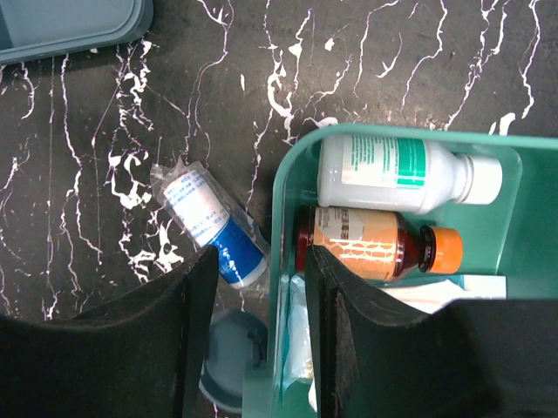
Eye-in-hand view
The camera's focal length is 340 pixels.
Input: On which side, left or right, of the fingers is the orange cap near 448,256?
Output: right
Input: Fingertips to the orange label near 361,237, what's the distance, in centimetres? Just the number.
Output: 7.7
Input: Is the white bottle near 402,174 leftward or rightward of the gripper?
Output: right
